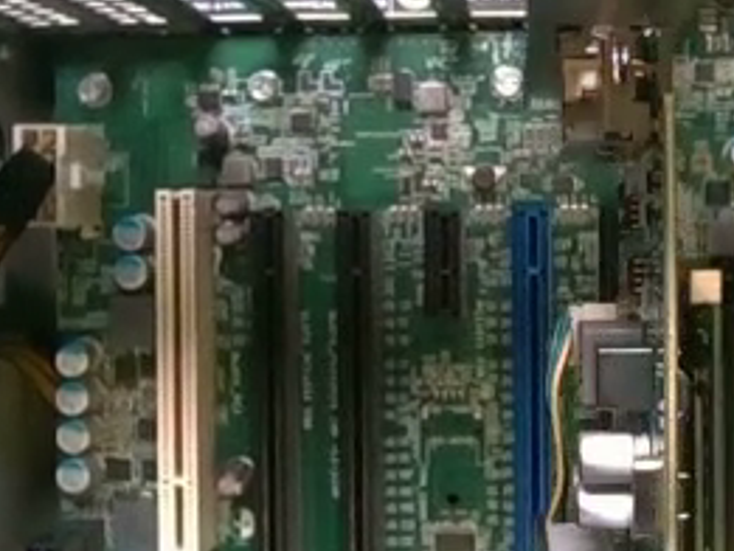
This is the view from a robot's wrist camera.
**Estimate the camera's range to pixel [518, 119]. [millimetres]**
That's 262 millimetres.

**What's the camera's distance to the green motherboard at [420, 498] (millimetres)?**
I'd estimate 269 millimetres.

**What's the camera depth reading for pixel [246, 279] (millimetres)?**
Roughly 273 millimetres.

